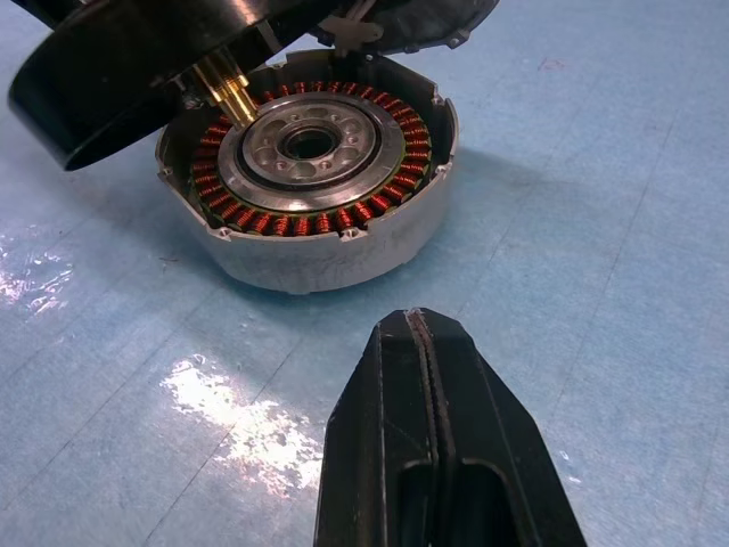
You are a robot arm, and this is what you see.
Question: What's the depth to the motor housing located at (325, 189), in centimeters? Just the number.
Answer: 13.8

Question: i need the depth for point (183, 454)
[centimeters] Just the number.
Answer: 12.5

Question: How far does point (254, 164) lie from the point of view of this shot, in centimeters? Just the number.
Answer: 14.6

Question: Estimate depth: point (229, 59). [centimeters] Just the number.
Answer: 12.4

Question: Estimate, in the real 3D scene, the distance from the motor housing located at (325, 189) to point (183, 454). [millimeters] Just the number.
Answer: 86

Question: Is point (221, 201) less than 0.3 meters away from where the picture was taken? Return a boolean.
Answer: true

